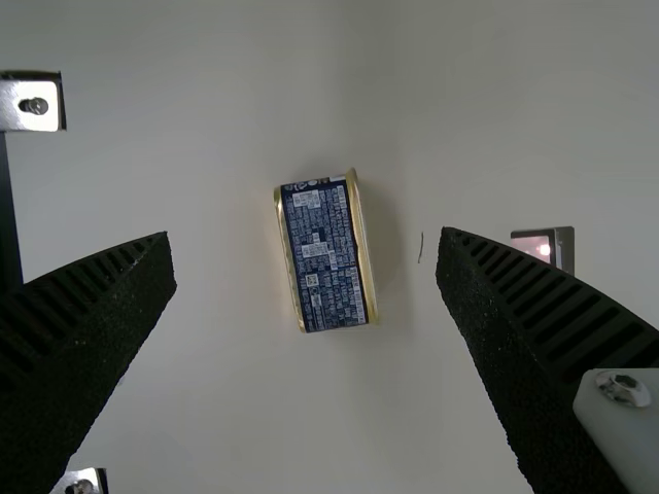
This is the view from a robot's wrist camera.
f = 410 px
the can near x=326, y=253 vs the spot at x=295, y=72 nearer camera = The can near x=326, y=253.
dist the spot at x=466, y=479 to the spot at x=295, y=72 = 33.4 cm.
farther from viewpoint the spot at x=466, y=479 vs the spot at x=53, y=92 = The spot at x=466, y=479.
range to the spot at x=407, y=451 = 31.0 cm.
range the spot at x=53, y=92 to the can near x=326, y=253 = 21.3 cm.
the spot at x=176, y=388 depth estimate = 29.1 cm.
